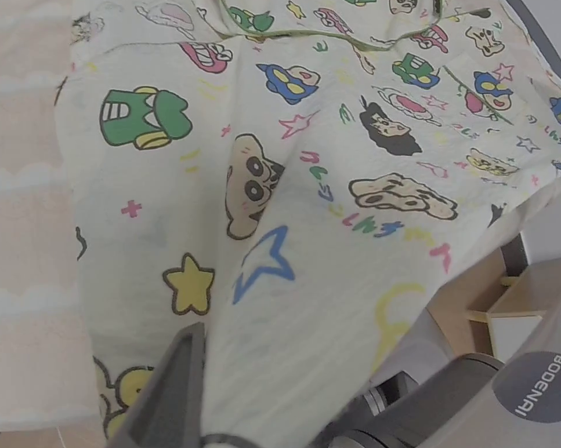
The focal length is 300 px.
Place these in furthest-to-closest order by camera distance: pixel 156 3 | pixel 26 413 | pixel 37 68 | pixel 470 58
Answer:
pixel 470 58 > pixel 156 3 > pixel 37 68 > pixel 26 413

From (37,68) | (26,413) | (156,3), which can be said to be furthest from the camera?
(156,3)

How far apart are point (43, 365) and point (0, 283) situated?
2.17 inches

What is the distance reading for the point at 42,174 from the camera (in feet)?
0.477

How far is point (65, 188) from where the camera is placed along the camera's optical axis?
151 mm

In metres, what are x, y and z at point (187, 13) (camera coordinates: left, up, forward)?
(0.072, 0.178, 0.207)

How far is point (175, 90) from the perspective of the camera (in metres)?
0.179

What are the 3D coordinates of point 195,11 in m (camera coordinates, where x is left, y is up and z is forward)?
(0.065, 0.181, 0.210)

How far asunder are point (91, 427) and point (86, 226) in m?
0.123

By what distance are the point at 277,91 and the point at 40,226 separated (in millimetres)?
174

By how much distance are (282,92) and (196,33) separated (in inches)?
3.77

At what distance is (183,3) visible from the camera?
0.206 m

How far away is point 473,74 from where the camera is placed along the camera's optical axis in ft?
0.994

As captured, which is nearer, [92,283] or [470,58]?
[92,283]

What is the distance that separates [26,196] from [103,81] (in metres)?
0.095

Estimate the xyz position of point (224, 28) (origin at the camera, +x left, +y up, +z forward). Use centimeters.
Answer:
(4.1, 16.6, 21.9)

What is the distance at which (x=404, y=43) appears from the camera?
0.302 m

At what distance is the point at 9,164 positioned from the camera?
0.448ft

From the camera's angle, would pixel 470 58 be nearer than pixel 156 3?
No

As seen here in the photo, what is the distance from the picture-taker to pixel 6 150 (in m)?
0.136

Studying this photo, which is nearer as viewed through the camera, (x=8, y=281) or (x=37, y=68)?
(x=8, y=281)

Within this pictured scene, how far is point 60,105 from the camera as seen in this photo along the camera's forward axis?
0.155 metres

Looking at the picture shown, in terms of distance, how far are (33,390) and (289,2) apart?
0.375 metres
